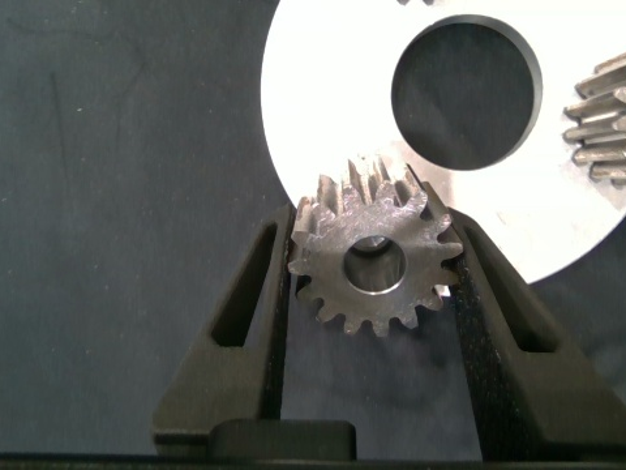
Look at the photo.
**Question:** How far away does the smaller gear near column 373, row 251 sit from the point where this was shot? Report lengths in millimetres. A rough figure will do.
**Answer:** 116

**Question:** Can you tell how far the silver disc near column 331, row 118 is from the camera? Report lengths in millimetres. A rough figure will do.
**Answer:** 141

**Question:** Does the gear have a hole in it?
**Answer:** Yes, in its centre.

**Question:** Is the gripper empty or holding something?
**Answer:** Holding a gear.

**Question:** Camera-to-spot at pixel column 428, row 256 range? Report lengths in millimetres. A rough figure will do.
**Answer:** 100

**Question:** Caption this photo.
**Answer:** Gripper holding a metal gear near a round plate

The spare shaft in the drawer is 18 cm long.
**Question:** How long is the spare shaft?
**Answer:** The spare shaft is 18 cm long.

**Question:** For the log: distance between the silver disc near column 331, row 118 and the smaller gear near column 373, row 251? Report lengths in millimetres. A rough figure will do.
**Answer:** 51

